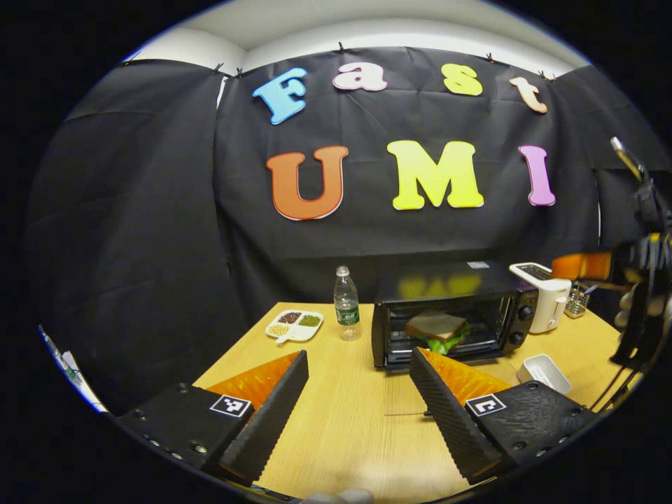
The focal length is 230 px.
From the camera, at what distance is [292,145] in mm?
777

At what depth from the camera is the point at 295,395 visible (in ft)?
0.352

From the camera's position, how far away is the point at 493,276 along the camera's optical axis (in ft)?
1.307

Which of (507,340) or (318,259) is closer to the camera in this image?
(507,340)

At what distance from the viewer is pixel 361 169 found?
0.753 metres

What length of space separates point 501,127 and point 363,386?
43.23 inches

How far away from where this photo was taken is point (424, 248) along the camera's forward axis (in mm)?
723

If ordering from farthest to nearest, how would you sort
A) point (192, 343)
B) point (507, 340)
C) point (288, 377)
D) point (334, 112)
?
point (334, 112), point (192, 343), point (507, 340), point (288, 377)

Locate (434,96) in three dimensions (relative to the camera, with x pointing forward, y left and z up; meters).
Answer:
(0.646, -0.379, 0.743)

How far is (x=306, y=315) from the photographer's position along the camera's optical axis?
659 millimetres

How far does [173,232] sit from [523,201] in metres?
1.279

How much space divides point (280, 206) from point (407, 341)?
0.663 metres

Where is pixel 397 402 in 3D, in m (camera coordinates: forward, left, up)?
(0.319, -0.106, -0.322)

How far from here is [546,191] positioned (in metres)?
0.567

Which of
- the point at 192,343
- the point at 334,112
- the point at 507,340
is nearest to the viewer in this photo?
the point at 507,340

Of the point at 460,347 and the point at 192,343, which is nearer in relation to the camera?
the point at 460,347

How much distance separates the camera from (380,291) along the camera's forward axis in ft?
1.367

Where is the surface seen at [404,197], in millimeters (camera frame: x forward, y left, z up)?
(739, -239, 222)

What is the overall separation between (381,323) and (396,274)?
168 mm

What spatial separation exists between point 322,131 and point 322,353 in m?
0.855

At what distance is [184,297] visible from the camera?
0.642 meters

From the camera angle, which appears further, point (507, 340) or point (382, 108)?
point (382, 108)

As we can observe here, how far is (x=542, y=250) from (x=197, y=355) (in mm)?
1453
